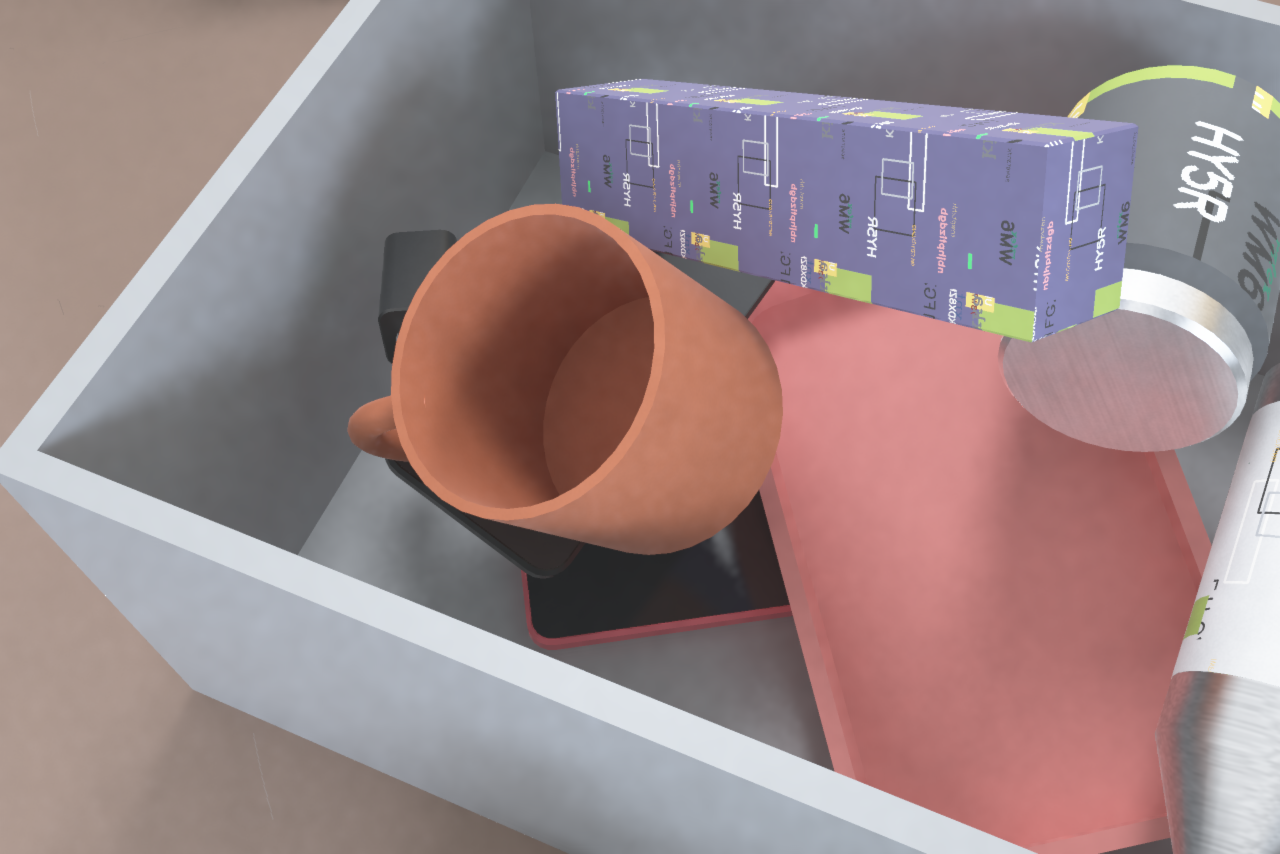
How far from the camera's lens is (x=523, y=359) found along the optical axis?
1.318ft

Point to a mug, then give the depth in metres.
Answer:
(569, 382), 0.415 metres

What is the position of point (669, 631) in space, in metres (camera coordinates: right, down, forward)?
(0.011, 0.077, 0.472)

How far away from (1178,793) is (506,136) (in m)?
0.368

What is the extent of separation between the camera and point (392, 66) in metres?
0.434

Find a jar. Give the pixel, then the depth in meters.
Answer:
(1173,271), 0.345 meters

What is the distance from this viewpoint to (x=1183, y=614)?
419 mm

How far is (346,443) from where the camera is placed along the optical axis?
1.645ft

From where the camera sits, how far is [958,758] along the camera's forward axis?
43.0 centimetres

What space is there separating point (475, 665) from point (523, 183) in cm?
34.0

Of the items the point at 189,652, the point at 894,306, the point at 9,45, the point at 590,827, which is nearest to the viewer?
the point at 894,306

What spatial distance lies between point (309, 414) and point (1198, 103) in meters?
0.314

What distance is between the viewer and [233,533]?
1.026 ft

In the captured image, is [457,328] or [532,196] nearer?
[457,328]

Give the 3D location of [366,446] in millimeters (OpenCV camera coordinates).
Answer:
(-83, 6, 382)

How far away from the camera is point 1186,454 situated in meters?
0.513

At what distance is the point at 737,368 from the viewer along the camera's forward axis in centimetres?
35.4

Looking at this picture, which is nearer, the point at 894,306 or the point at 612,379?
the point at 894,306

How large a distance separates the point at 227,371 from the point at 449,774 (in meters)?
0.147
